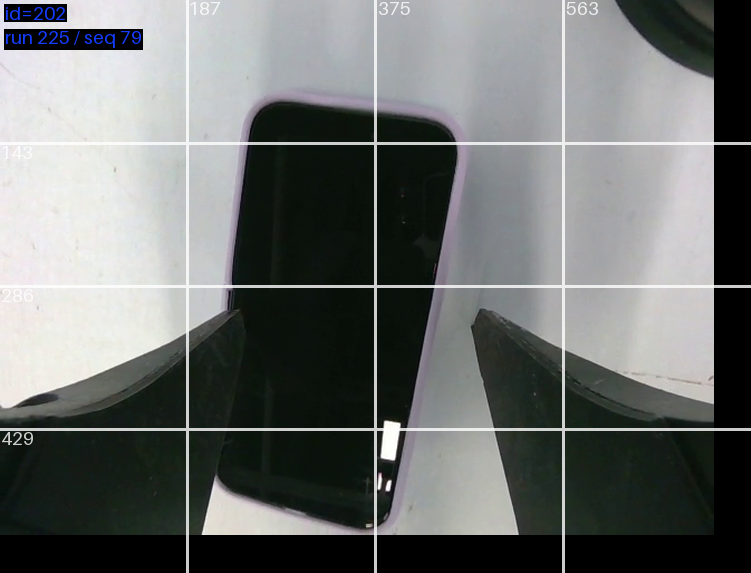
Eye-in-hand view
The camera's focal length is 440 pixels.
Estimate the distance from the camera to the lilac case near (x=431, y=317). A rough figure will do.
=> 151 mm.
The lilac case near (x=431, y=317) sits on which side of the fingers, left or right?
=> Right.
